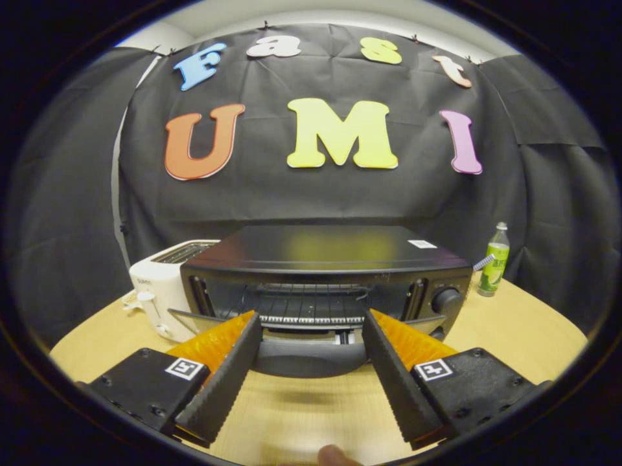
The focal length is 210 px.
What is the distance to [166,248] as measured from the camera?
61.2cm

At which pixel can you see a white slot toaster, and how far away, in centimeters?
(161, 294), 21.9 centimeters

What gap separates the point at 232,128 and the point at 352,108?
396 mm

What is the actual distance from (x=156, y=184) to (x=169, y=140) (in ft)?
0.615

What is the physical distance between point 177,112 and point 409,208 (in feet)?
3.054

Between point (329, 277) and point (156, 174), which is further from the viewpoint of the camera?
point (156, 174)

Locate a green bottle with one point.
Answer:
[495, 262]

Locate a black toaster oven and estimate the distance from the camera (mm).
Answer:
(323, 250), 248 mm

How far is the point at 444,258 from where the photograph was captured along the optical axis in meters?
0.196

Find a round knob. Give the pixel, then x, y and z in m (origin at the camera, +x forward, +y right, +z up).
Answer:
[446, 299], at (0.174, 0.143, -0.080)

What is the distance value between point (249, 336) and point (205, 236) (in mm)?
568

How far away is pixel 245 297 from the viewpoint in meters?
0.365

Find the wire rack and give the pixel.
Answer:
(311, 304)

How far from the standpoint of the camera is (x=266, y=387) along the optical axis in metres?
0.193

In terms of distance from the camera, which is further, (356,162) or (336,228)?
(356,162)

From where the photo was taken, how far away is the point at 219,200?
0.580 metres

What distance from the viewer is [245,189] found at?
57.9cm

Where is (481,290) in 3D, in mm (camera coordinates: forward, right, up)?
(371, 432, -167)

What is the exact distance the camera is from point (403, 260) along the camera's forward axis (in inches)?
7.89

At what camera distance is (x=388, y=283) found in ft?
0.592

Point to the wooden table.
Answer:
(298,414)

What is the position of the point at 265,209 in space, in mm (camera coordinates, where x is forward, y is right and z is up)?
(584, -131, 78)

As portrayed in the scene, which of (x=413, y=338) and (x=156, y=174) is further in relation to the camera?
(x=156, y=174)
